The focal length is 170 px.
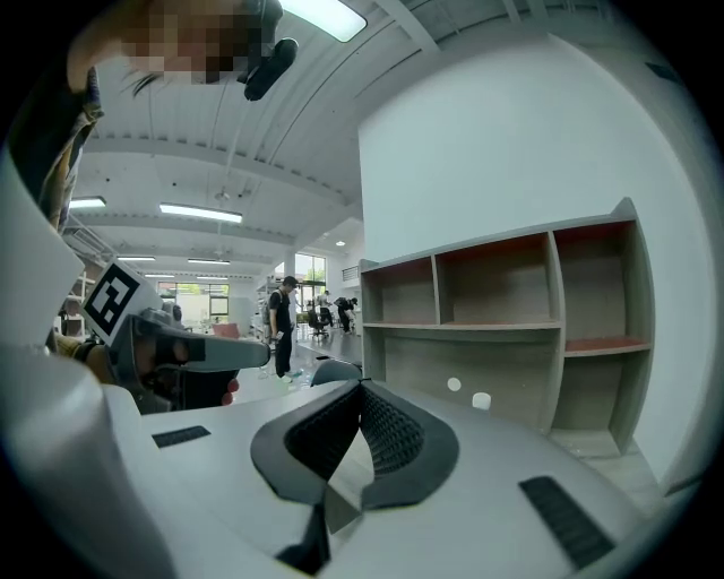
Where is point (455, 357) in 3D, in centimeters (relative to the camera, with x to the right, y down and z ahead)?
(32.4, 21.8, 52.6)

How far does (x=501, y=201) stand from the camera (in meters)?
0.416

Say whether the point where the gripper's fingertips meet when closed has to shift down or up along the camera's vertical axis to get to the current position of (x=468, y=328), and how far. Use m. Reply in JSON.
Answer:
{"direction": "down", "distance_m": 0.034}

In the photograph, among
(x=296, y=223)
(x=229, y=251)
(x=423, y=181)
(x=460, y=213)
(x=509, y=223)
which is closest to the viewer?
(x=509, y=223)

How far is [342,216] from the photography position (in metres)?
2.758

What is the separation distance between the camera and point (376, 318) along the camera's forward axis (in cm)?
72.5

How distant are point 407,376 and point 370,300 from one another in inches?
14.00

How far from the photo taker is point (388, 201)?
0.754 meters

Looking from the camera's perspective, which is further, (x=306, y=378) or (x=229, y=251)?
(x=229, y=251)

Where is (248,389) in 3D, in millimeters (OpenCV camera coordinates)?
(-1649, 1381, 2030)

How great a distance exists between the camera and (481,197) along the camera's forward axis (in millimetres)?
462

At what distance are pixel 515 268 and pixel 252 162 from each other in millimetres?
2535

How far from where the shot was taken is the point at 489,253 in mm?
437

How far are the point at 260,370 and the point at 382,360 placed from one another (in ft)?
10.187

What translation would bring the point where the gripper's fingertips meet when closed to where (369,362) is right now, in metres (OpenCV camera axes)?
(0.040, 0.227, 0.571)

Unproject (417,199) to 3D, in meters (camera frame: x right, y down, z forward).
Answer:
(0.237, -0.401, 0.642)

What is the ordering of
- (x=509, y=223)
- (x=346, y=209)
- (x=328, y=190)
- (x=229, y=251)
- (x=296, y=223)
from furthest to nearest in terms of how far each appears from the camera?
1. (x=229, y=251)
2. (x=296, y=223)
3. (x=346, y=209)
4. (x=328, y=190)
5. (x=509, y=223)

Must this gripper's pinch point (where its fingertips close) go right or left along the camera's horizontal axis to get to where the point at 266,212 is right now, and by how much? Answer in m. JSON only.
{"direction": "left", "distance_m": 1.707}

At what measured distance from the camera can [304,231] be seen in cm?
361.0

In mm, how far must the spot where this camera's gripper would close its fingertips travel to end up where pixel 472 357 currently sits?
552

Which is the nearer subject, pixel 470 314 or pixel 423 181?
pixel 470 314

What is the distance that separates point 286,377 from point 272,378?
252mm

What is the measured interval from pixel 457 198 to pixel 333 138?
5.660ft

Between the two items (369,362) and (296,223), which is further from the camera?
(296,223)

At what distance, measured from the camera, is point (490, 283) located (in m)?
0.460

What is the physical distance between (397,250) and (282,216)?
306.8 centimetres

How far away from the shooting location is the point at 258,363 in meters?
0.147
